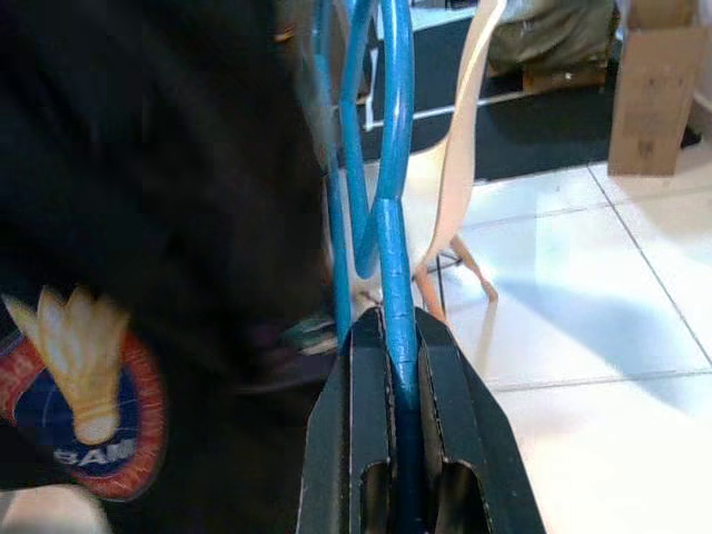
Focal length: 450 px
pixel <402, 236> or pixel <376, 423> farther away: pixel <402, 236>
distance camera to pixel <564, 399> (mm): 932
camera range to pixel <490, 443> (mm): 69
